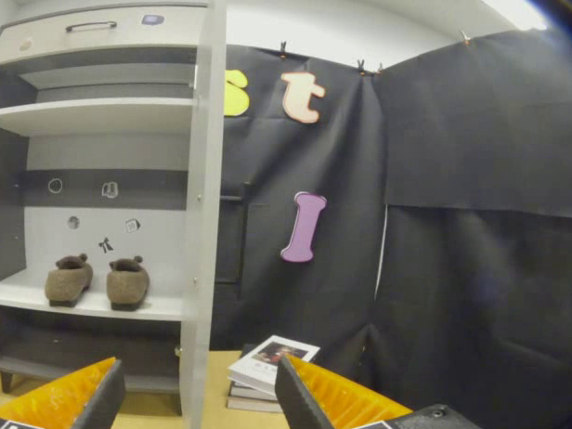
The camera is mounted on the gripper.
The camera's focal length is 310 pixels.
Q1. Estimate how far from the lens the spot at (383,358) is. Report lengths in cm. Digits only.
A1. 113.4

Q2. Estimate how far from the lens the spot at (327,214) is. Report lengths in cm. Digits only.
A2. 118.8

Q3. Estimate how far from the lens the spot at (29,385) is. Report lengths in cm. Digits only.
A3. 41.3

